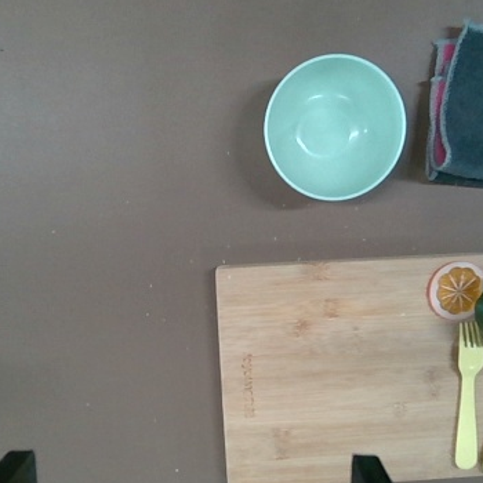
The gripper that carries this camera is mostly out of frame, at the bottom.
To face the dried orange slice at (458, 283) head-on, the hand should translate 23 cm to the right and 1 cm up.
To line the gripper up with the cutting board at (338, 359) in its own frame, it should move 12 cm to the right and 7 cm down.
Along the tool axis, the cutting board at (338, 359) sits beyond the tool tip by 36 cm.
